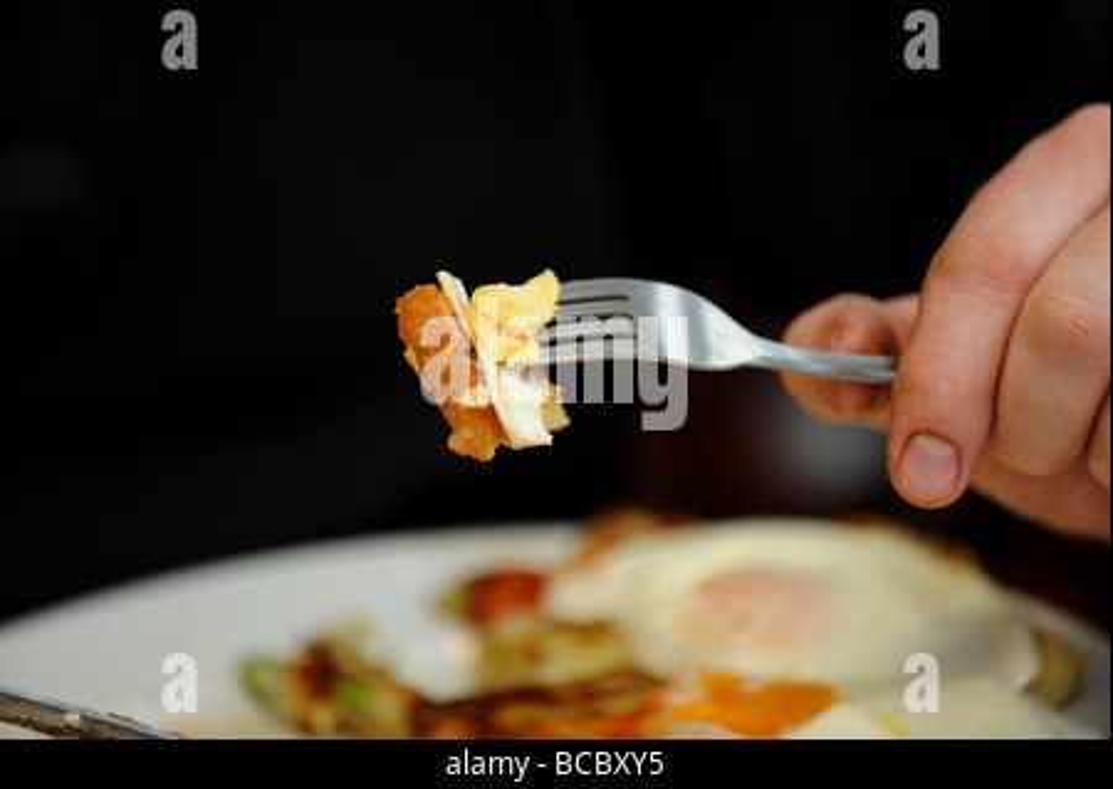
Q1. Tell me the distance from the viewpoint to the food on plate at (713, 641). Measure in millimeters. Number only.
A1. 434

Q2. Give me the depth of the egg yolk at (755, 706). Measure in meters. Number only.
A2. 0.369

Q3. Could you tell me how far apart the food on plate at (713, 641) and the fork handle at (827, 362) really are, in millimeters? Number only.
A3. 133

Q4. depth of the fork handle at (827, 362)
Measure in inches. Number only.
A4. 12.8

